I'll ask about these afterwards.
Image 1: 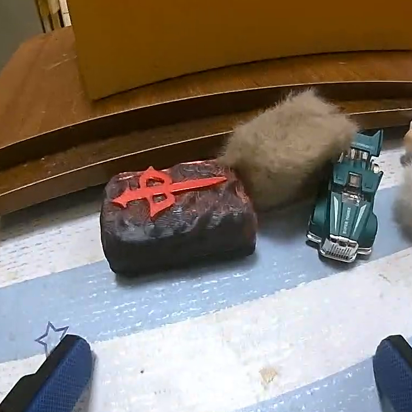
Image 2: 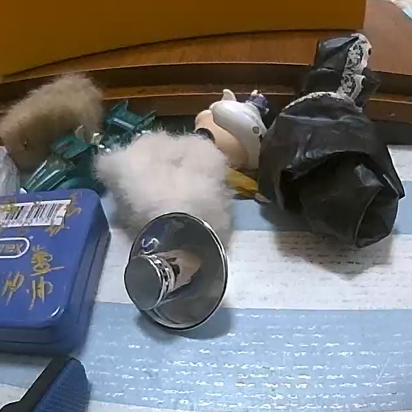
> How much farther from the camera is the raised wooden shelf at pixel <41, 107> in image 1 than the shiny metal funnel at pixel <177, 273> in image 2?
31 mm
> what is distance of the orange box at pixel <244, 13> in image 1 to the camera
137 mm
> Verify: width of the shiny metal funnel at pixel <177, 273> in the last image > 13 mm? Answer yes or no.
yes
